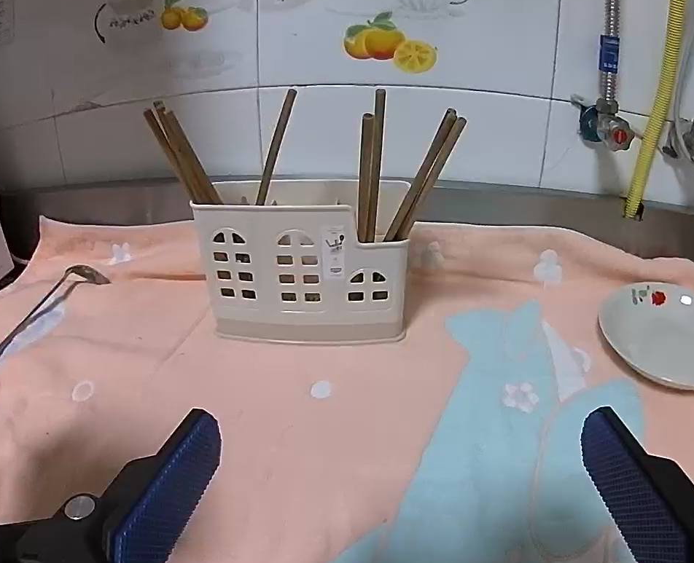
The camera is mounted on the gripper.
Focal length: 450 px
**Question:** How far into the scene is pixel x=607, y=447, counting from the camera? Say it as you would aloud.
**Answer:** Eighty-seven millimetres

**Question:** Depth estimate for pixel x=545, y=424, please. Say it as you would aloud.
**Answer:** Three hundred twenty-eight millimetres

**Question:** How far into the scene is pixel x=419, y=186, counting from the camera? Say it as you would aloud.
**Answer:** Three hundred thirty-two millimetres

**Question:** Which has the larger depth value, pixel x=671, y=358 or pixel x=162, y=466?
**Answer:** Pixel x=671, y=358

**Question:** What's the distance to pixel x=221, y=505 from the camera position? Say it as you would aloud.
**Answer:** Two hundred seventy-eight millimetres

